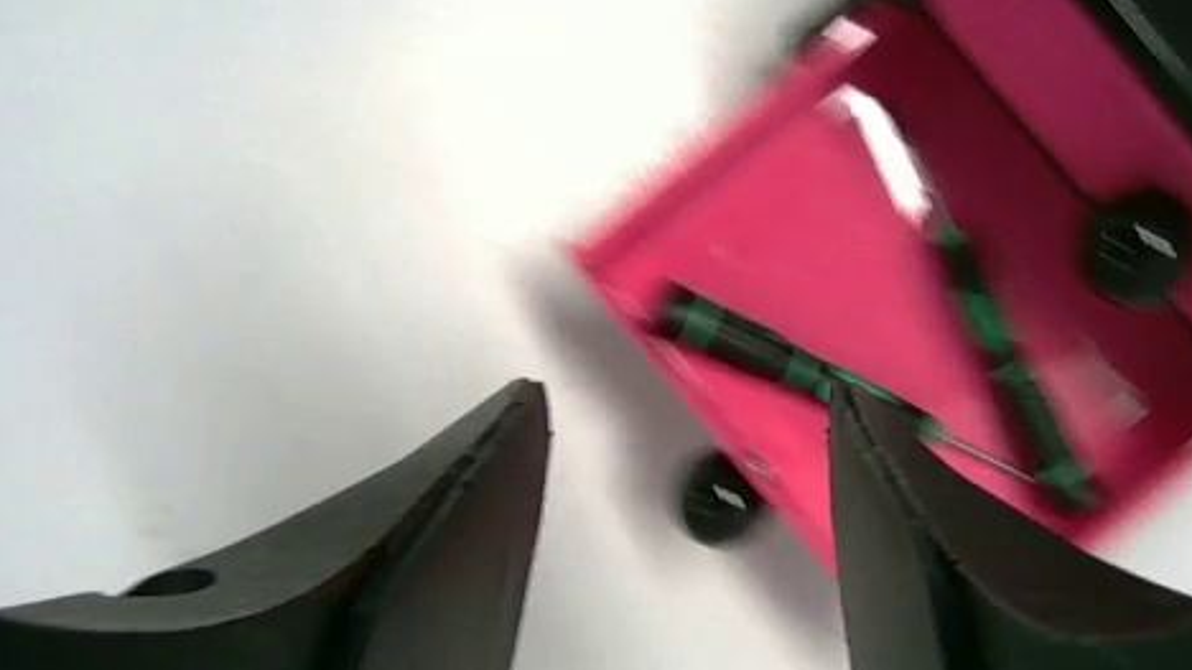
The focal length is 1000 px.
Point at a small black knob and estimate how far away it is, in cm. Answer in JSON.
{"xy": [1139, 235], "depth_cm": 23.9}
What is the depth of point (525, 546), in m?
0.134
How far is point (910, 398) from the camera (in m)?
0.325
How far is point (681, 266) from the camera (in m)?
0.313
